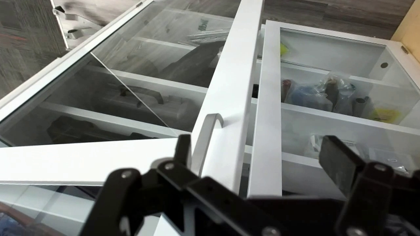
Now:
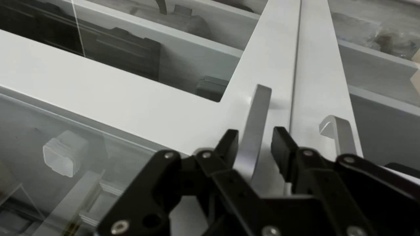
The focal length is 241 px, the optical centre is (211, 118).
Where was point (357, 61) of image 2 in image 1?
[305, 117]
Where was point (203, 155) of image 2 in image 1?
on the gripper
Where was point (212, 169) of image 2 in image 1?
on the gripper
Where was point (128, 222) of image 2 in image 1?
on the gripper
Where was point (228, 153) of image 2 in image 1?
moved
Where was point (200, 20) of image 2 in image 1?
[188, 103]
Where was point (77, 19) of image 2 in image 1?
[106, 132]
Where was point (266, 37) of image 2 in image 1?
hidden
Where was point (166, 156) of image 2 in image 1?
on the gripper
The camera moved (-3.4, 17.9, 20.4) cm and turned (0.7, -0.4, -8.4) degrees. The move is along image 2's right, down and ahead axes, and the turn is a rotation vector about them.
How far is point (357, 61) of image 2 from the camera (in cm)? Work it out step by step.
Match in image 1: (305, 117)
Lens distortion: small
With the camera's turn undone = (305, 117) rotated by (-0.7, 0.4, 8.4) degrees = (306, 134)
Disparity in y = 134 - 61 = 73 px
Pixels from centre = 134 - 118 = 16 px
Depth = (focal length × move down - pixels from centre × move ahead) / disparity = (241 × 17.9 - 16 × 20.4) / 73 = (4313.9 - 326.4) / 73 = 3987.5 / 73 = 54.6 cm
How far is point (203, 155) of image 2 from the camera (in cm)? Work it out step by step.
Match in image 1: it moves with the camera, so can't triangulate
Depth by eye ≈ 12.3 cm
